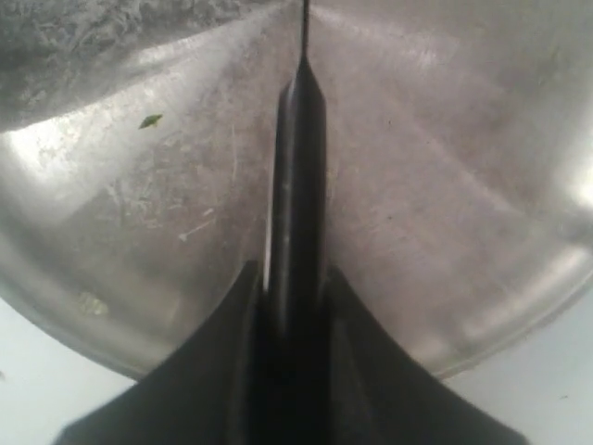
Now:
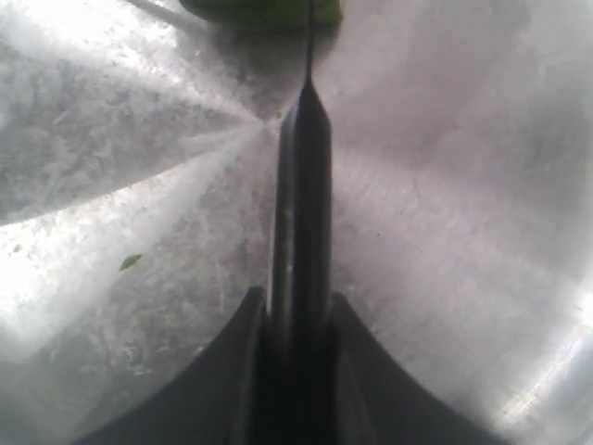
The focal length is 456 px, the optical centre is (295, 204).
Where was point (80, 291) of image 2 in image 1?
[100, 144]
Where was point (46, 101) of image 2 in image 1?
out of view
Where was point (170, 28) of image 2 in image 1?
out of view
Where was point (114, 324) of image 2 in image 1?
[131, 179]
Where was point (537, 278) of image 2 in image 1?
[532, 178]
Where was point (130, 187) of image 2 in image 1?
[155, 47]
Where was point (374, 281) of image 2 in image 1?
[380, 165]
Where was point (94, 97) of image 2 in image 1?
out of view
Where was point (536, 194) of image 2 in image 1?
[543, 98]
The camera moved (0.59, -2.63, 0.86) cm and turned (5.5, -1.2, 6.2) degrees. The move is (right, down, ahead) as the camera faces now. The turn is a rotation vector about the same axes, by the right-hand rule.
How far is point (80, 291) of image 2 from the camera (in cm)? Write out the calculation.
Same point in image 1: (100, 144)
Lens distortion: small
With the camera's turn undone = (100, 144) rotated by (-5.5, 1.2, -6.2) degrees = (109, 209)
Parallax in y = 209 - 291 = -82 px
Pixels from centre = 209 - 204 = 5 px
Depth = (focal length * move down - pixels from centre * move ahead) / parallax = (456 * (-2.63) - 5 * 0.86) / (-82) = (-1199.28 - 4.3) / (-82) = -1203.58 / (-82) = 14.7 cm
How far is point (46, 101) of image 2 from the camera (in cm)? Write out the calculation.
Same point in image 1: out of view, so can't triangulate
Depth by eye ≈ 14.8 cm
